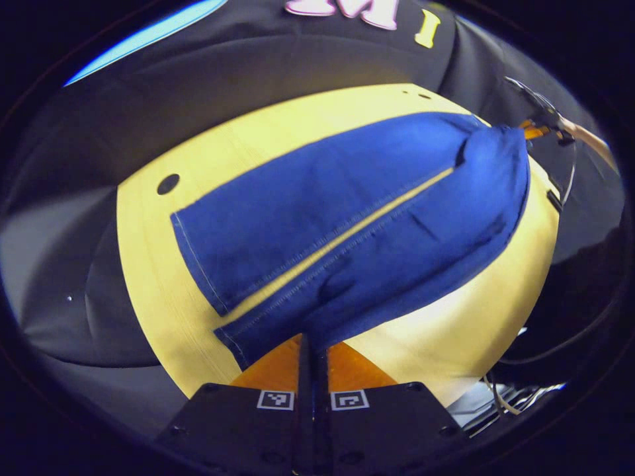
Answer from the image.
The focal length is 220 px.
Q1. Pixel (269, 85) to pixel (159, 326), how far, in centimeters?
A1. 55.8

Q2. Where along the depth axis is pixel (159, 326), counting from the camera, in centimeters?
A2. 19.8

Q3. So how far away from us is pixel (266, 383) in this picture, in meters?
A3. 0.072

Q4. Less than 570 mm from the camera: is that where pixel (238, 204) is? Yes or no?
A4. yes

